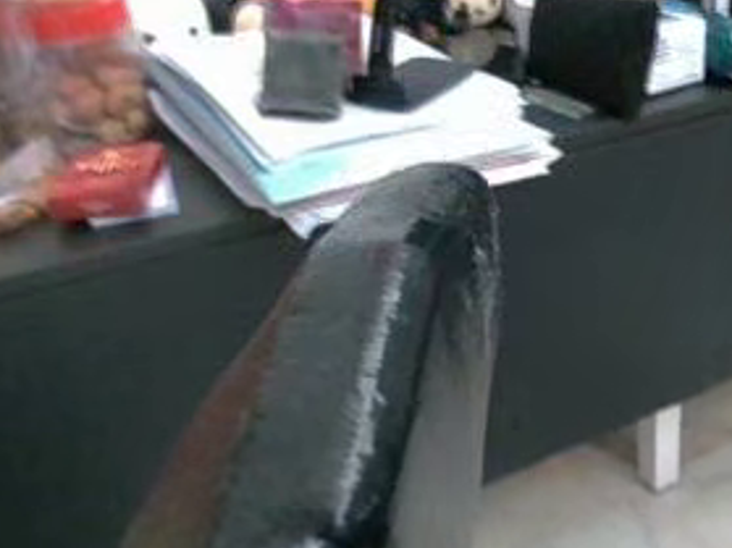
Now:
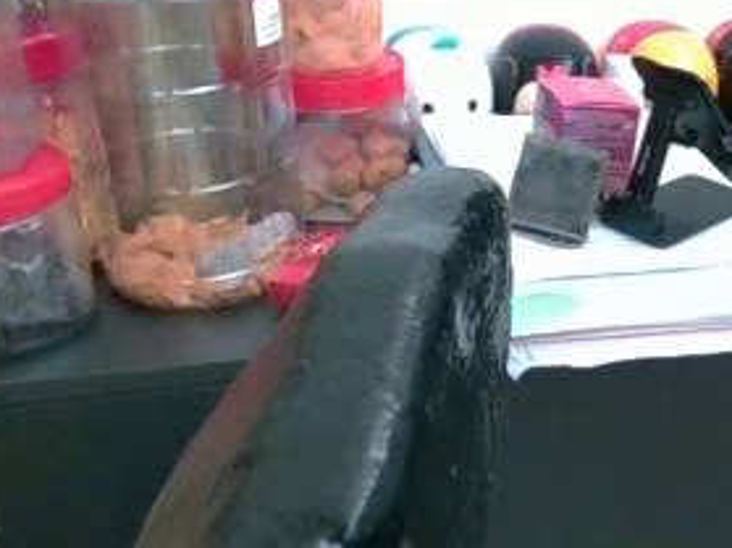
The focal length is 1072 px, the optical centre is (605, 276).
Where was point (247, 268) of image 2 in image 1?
[16, 194]
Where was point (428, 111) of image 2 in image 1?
[151, 40]
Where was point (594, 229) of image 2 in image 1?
[344, 104]
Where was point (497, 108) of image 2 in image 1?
[216, 30]
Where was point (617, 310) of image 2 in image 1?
[380, 168]
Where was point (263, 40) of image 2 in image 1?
out of view
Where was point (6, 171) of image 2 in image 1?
out of view
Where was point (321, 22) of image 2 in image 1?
out of view
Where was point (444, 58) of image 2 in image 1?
out of view
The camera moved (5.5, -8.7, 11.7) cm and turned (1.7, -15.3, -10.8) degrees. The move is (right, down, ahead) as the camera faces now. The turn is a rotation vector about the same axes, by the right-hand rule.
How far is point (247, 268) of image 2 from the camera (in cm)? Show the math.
In image 1: (16, 194)
Lens distortion: small
Corrected for the turn = (16, 194) rotated by (-1.7, 15.3, 10.8) degrees = (367, 160)
Disparity in x = 367 - 247 = 120 px
Pixels from centre = 367 - 605 = -238 px
Depth = (focal length * move right - pixels from centre * move ahead) / disparity = (1072 * 5.5 - (-238) * 11.7) / 120 = (5896 - (-2784.6)) / 120 = 8680.6 / 120 = 72.3 cm
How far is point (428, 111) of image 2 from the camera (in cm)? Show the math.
In image 1: (151, 40)
Lens distortion: small
Corrected for the turn = (151, 40) rotated by (-1.7, 15.3, 10.8) degrees = (506, 38)
Disparity in x = 506 - 428 = 78 px
Pixels from centre = 506 - 605 = -99 px
Depth = (focal length * move right - pixels from centre * move ahead) / disparity = (1072 * 5.5 - (-99) * 11.7) / 78 = (5896 - (-1158.3)) / 78 = 7054.3 / 78 = 90.4 cm
